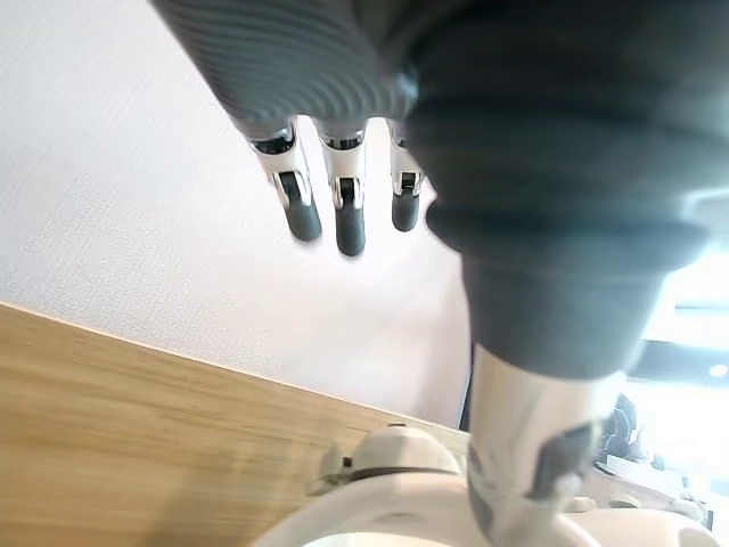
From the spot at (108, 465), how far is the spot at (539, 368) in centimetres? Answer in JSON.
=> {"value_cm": 10}
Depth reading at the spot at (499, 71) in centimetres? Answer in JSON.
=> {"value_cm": 4}
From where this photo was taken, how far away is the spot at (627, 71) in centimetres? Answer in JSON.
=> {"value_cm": 4}
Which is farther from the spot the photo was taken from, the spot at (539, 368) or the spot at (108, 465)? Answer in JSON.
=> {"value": "spot at (108, 465)"}
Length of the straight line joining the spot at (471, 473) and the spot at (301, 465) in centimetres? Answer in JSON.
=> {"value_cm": 7}
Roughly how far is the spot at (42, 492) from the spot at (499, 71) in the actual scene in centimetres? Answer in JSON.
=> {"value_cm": 12}
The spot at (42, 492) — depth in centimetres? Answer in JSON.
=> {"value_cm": 8}
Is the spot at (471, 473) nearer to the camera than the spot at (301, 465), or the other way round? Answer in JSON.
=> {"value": "spot at (471, 473)"}
